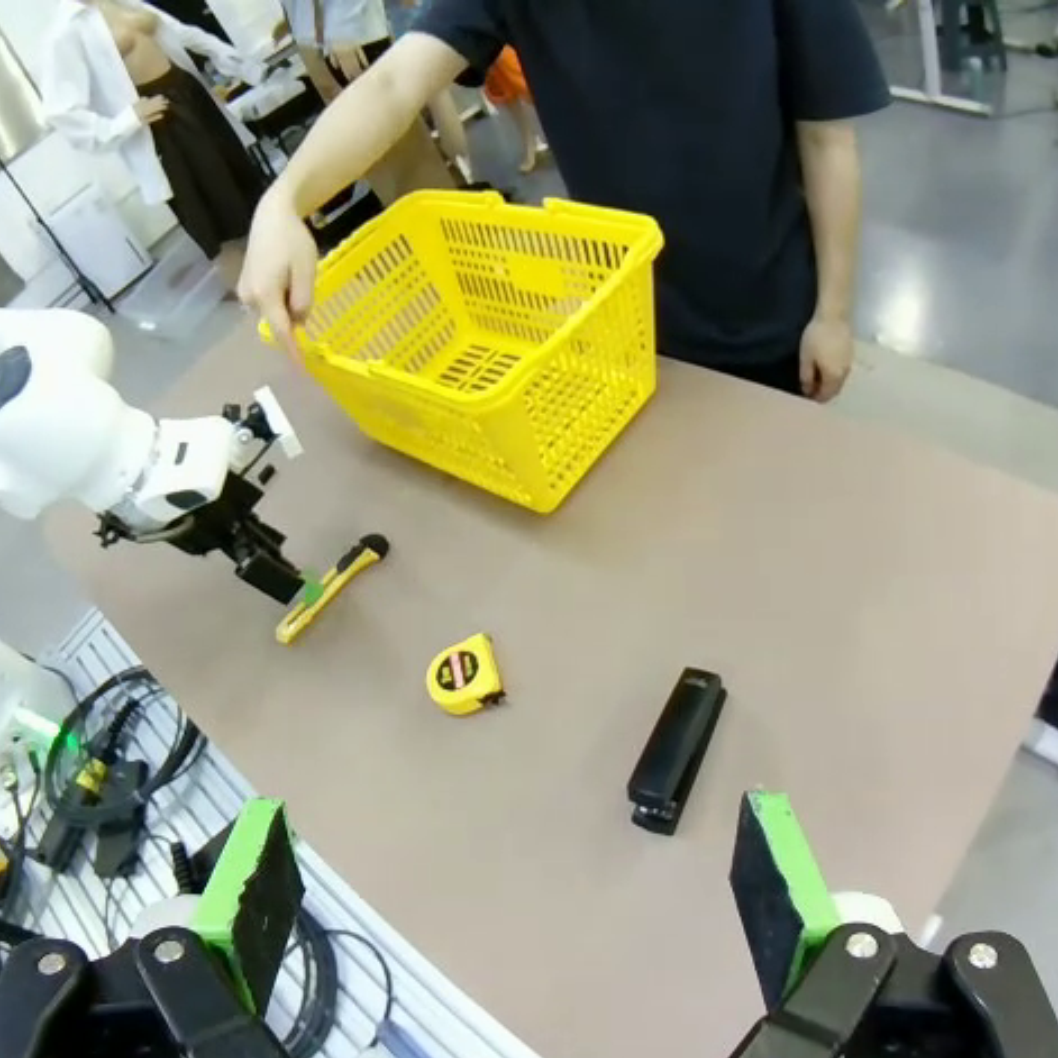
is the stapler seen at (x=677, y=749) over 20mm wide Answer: yep
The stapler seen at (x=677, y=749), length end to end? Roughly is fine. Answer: 121mm
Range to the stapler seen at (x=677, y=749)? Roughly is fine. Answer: 548mm
